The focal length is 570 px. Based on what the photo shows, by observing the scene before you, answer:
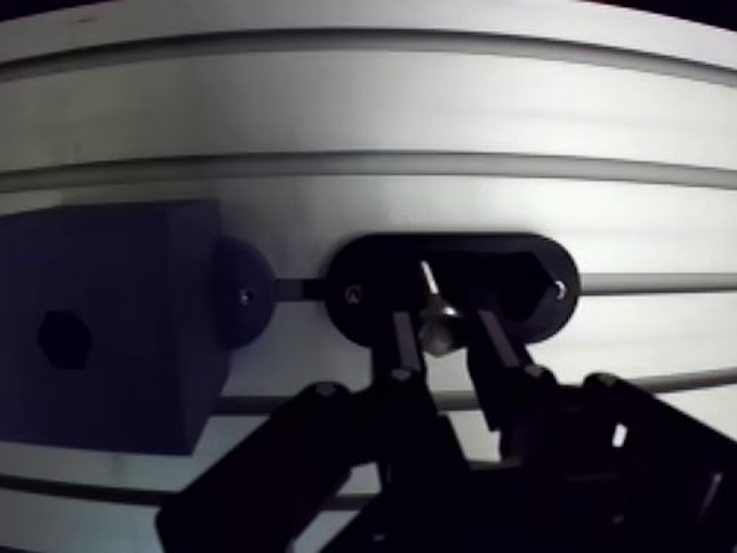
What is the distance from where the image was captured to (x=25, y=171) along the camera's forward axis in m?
0.21

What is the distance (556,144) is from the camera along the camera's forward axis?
22.1cm

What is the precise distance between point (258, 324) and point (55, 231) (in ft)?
0.30

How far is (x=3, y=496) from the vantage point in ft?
0.77

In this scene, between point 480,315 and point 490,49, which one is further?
point 490,49

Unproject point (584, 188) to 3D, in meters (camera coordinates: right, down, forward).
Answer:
(0.092, -0.037, 0.225)

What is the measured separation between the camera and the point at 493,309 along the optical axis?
0.728 ft

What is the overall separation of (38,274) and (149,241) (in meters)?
0.04

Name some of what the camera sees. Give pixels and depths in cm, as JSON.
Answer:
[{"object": "adjacent blue block", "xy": [128, 258], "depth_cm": 14.9}]

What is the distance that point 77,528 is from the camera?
240mm

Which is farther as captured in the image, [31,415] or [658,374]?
[658,374]

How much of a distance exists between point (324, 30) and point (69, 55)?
11.1 centimetres

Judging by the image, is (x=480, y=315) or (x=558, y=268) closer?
(x=480, y=315)

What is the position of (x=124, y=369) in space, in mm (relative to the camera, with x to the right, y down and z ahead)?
(-72, 28, 154)

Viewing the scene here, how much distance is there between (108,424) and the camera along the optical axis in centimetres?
15.7

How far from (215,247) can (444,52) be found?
0.12 m

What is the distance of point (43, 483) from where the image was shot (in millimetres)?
238

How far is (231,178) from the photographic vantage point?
8.53 inches
